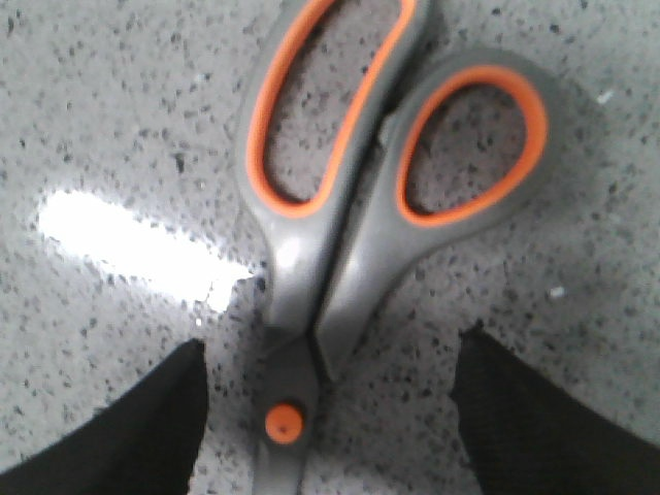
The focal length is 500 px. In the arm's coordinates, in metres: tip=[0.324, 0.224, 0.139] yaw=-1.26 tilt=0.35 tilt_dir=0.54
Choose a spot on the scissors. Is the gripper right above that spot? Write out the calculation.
Scissors: at (326, 289)
Where the gripper would land: (341, 356)
Gap right in the picture ≈ -0.004 m
Gap up in the picture ≈ 0.018 m
Picture right, in the arm's axes = (cos(yaw), sin(yaw)) = (cos(-1.26), sin(-1.26)) = (0.306, -0.952)
Picture up, in the arm's axes = (-sin(yaw), cos(yaw)) = (0.952, 0.306)
Move = gap right · picture right + gap up · picture up = -0.004 · (0.306, -0.952) + 0.018 · (0.952, 0.306) = (0.016, 0.009) m
New position = tip + move = (0.324, 0.224) + (0.016, 0.009) = (0.340, 0.233) m
Length of the move = √(0.016² + 0.009²) = 0.018 m
Lined up (within 0.02 m)? 0.018 < 0.02, so yes
